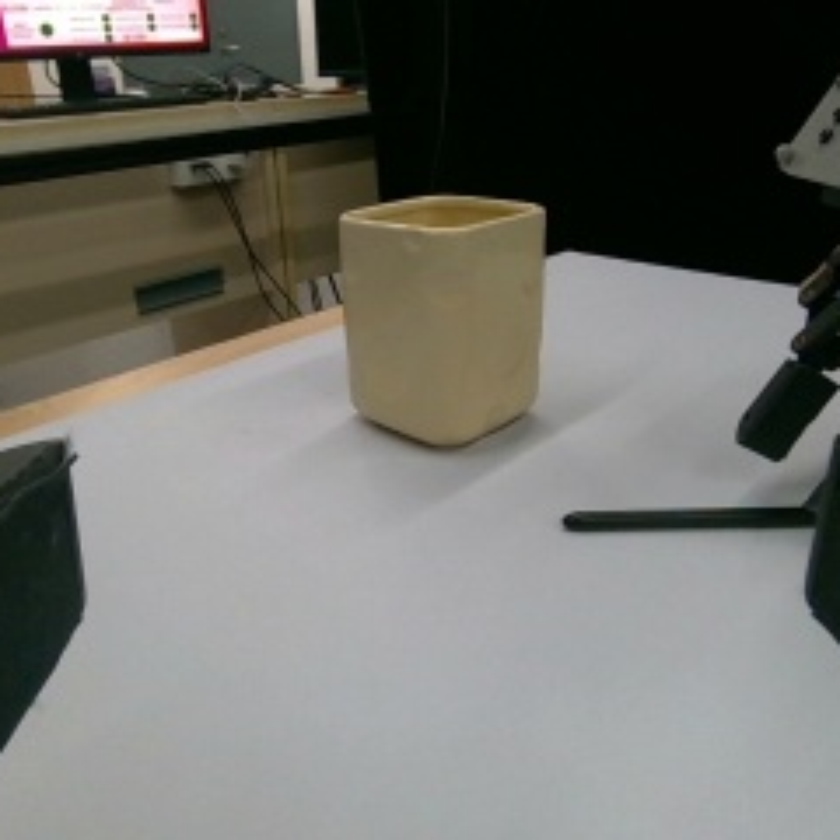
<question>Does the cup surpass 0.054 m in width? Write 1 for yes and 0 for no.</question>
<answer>1</answer>
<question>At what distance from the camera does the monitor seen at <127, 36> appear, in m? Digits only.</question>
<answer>1.736</answer>
